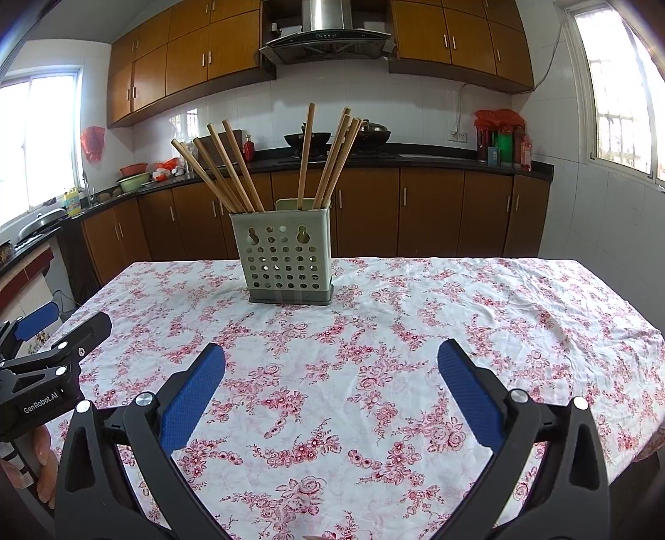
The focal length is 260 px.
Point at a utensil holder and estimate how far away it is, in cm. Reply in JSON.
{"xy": [282, 244], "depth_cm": 32.9}
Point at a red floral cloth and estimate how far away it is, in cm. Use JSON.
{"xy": [333, 428], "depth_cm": 19.5}
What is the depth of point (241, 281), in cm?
43.8
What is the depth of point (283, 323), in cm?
33.3
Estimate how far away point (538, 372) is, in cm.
20.8
